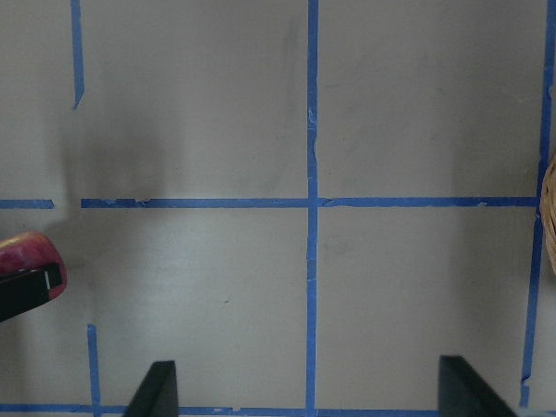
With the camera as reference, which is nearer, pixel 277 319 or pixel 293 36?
pixel 293 36

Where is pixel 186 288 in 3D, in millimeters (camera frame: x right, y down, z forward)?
(-100, 87, 468)

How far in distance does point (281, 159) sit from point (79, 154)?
213 mm

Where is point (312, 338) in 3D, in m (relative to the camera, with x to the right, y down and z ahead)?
(0.037, 0.142, 0.471)

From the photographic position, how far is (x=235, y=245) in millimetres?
460

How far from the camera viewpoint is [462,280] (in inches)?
18.05

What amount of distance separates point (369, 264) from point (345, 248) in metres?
0.031

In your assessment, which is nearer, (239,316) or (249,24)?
(249,24)

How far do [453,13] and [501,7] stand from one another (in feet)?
0.154

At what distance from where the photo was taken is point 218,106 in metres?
0.443

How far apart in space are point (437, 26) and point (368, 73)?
80 mm

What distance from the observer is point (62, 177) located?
45.7 cm

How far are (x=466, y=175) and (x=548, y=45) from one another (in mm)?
148

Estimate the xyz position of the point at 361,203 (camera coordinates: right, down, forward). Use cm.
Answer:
(8.7, -0.5, 45.1)

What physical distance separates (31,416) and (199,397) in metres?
0.200

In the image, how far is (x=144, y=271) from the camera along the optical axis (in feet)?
1.531

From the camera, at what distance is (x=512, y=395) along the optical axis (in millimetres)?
473

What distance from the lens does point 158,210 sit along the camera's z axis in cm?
45.8

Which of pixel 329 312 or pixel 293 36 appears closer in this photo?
pixel 293 36

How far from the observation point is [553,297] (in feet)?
1.503

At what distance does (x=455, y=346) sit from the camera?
0.468 metres
